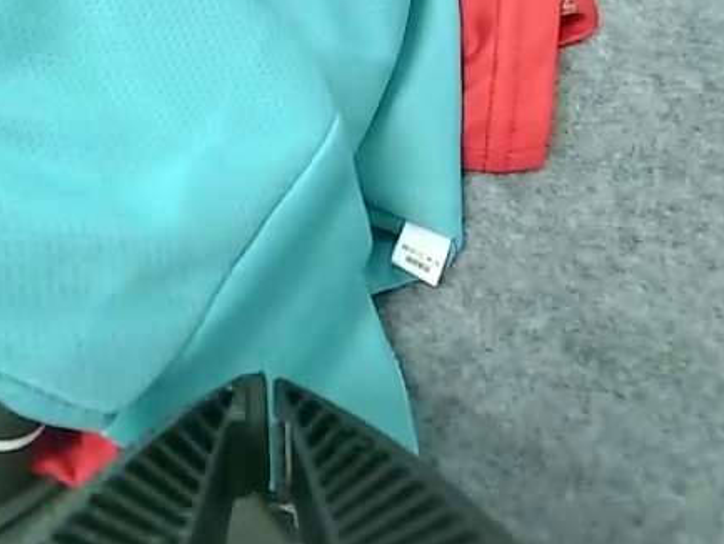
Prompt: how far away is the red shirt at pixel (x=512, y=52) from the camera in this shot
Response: roughly 21.1 cm

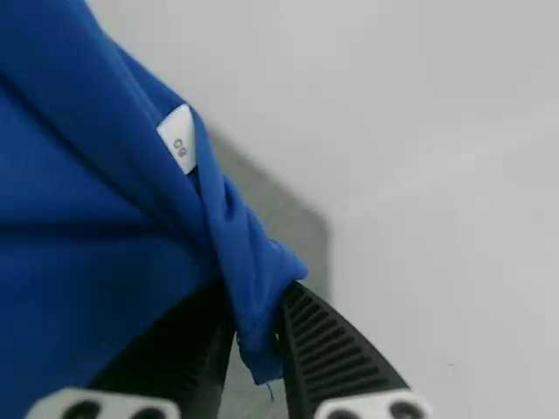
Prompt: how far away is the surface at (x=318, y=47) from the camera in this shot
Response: roughly 53.4 cm

